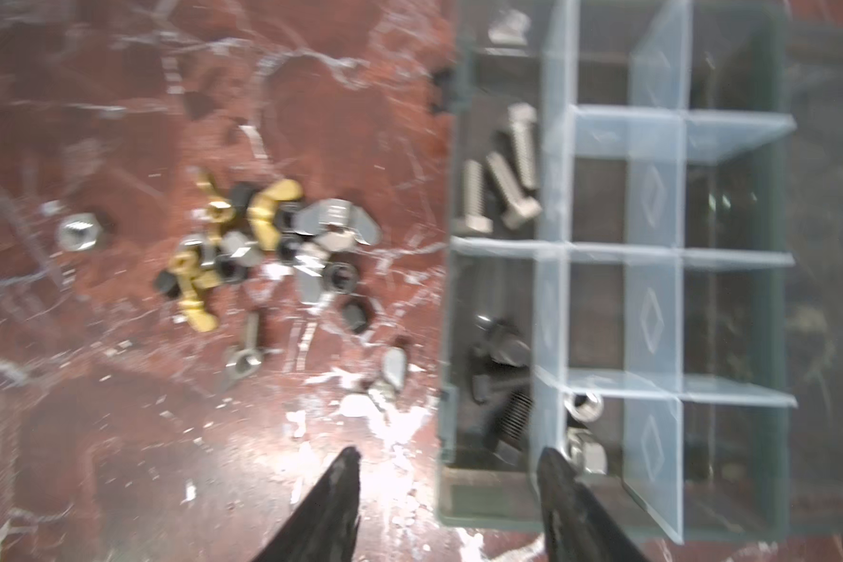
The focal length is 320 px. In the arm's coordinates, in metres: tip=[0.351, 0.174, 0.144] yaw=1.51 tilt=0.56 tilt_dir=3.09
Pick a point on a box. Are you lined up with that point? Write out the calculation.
Box: at (741, 515)
Going straight down, the gripper lands at: (451, 389)
Offset right in the image ≈ 0.178 m
Offset up in the image ≈ -0.072 m
Image right, in the arm's axes = (cos(yaw), sin(yaw)) = (cos(1.51), sin(1.51)) = (0.061, 0.998)
Image up, in the arm's axes = (-sin(yaw), cos(yaw)) = (-0.998, 0.061)
Move = offset right · image right + offset up · image up = 0.178 · (0.061, 0.998) + (-0.072) · (-0.998, 0.061) = (0.083, 0.173) m
New position = tip + move = (0.351, 0.174) + (0.083, 0.173) = (0.434, 0.347) m
Length of the move = √(0.083² + 0.173²) = 0.192 m
Lined up (within 0.02 m)? 0.192 ≥ 0.02, so no
